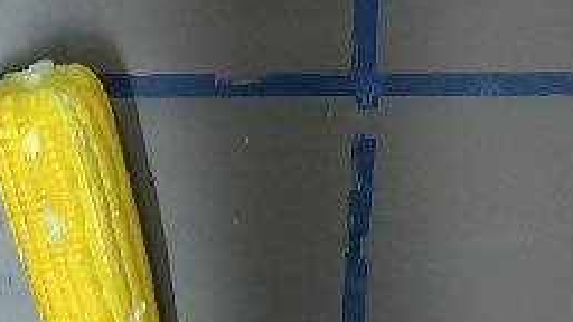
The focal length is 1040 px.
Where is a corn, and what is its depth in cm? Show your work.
Position in the image: (48, 117)
Edge pixels: (29, 286), (146, 257)
Apparent size = sqrt((146 - 29)^2 + (286 - 257)^2) = 121 px
Real size: about 4.7 cm
Distance = focal length * real size / apparent size = 1040 * 4.7 / 121 = 40.4 cm
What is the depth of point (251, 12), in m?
0.41
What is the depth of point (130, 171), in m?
0.43
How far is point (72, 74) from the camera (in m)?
0.39
